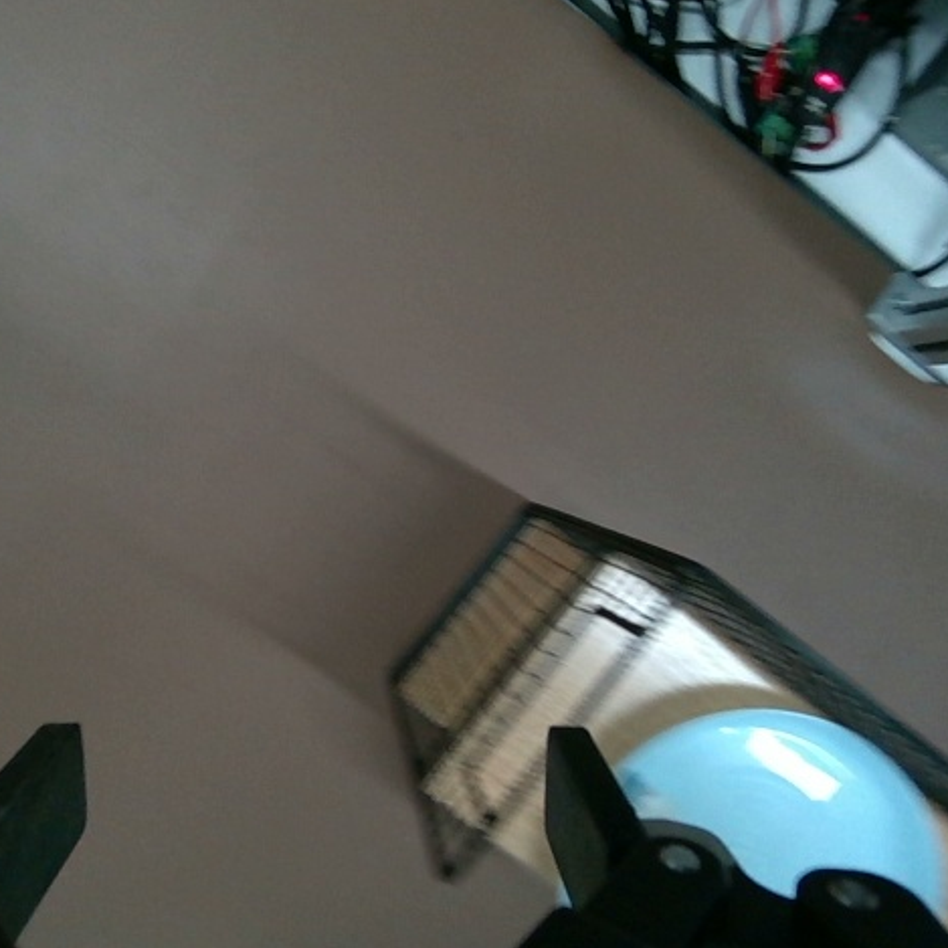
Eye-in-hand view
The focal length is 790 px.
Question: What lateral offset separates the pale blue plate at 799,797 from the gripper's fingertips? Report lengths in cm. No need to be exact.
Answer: right 23 centimetres

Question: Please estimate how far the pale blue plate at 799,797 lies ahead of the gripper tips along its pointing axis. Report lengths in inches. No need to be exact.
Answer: approx. 8 inches

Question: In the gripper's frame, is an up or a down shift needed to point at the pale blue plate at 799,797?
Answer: down

